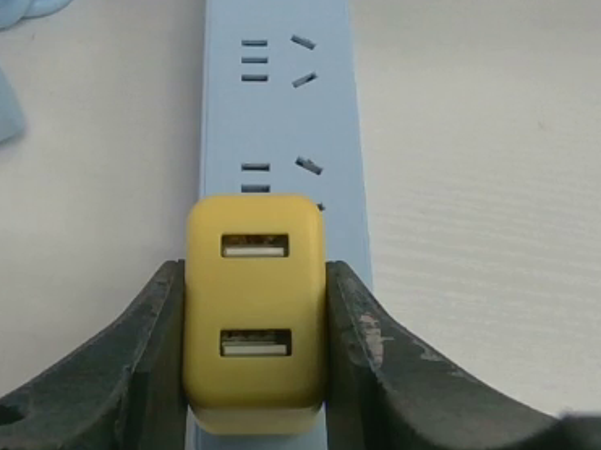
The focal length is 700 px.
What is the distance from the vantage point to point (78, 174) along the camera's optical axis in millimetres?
221

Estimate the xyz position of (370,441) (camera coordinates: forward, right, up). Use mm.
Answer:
(75, 7, -23)

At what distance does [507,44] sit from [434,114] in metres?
0.048

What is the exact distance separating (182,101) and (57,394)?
0.171m

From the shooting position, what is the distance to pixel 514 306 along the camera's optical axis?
211 mm

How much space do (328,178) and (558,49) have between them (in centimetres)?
13.3

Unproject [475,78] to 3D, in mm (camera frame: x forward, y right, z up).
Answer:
(256, 64, 54)

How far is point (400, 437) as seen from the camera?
66mm

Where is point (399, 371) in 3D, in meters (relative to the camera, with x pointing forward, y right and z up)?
(0.090, 0.012, -0.018)

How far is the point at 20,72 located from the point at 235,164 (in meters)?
0.104

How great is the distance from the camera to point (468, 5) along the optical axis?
0.275 metres

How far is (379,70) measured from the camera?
25.4cm

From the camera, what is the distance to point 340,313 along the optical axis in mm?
114

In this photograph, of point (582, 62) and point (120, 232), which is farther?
point (582, 62)

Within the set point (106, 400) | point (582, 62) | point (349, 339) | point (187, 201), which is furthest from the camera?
point (582, 62)

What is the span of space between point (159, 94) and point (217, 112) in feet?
0.172

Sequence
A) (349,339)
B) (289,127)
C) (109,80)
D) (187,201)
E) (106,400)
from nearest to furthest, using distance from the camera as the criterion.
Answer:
(106,400)
(349,339)
(289,127)
(187,201)
(109,80)

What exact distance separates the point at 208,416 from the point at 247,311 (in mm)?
19

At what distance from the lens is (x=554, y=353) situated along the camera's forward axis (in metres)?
0.205

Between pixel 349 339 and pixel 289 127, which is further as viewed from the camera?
pixel 289 127

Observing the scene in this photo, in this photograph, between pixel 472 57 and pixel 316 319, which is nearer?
pixel 316 319

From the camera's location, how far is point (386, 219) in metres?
0.222

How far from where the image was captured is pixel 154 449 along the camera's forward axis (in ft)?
0.273
